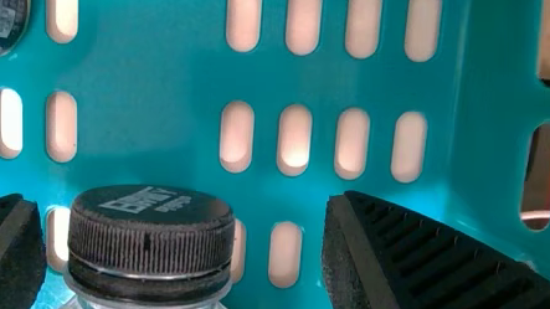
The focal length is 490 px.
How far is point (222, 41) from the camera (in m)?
0.150
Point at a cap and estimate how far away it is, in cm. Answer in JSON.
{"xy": [154, 245], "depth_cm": 10.1}
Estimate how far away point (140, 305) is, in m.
0.104
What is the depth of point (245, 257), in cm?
16.0
